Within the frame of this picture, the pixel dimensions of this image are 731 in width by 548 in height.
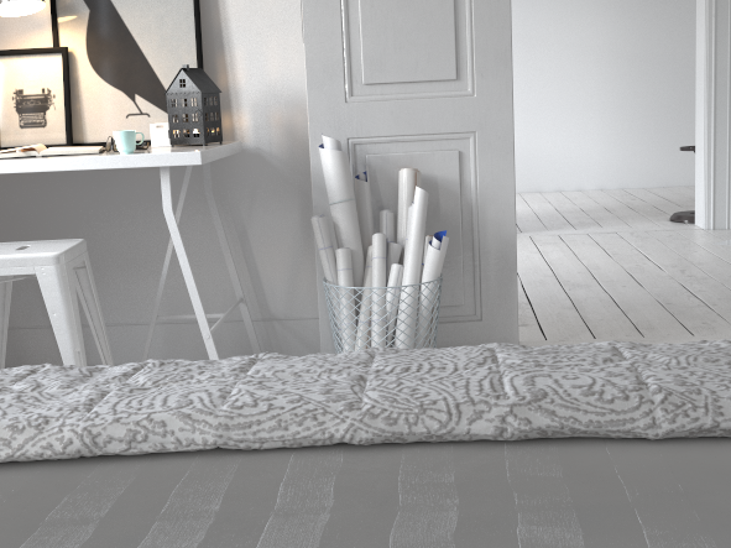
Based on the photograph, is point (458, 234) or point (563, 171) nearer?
point (458, 234)

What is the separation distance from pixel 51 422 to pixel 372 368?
35 cm

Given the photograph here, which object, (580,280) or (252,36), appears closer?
(252,36)

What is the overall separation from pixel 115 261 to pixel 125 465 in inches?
109

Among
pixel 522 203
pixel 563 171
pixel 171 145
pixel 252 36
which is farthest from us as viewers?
pixel 563 171

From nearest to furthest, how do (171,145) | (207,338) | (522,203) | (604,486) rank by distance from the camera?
(604,486) < (207,338) < (171,145) < (522,203)

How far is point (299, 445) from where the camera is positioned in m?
1.11

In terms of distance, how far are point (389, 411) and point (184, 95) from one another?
242cm

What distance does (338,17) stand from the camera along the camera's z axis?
3472 millimetres

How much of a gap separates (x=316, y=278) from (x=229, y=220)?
356 millimetres

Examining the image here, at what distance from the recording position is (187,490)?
1023 millimetres

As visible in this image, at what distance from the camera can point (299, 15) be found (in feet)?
11.9

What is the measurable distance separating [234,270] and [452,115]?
888 mm

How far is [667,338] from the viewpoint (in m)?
3.91

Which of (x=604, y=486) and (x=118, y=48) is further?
(x=118, y=48)

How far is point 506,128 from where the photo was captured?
141 inches

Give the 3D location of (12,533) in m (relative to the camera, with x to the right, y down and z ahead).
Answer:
(-0.31, 0.23, 0.95)

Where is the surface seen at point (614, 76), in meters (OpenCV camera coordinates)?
(2.09, -1.66, 9.24)

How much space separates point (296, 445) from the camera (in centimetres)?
111

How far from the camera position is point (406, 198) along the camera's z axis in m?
3.49

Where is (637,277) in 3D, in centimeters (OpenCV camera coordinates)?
(128, 2, 516)

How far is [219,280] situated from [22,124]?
826mm

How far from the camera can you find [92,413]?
3.76 ft
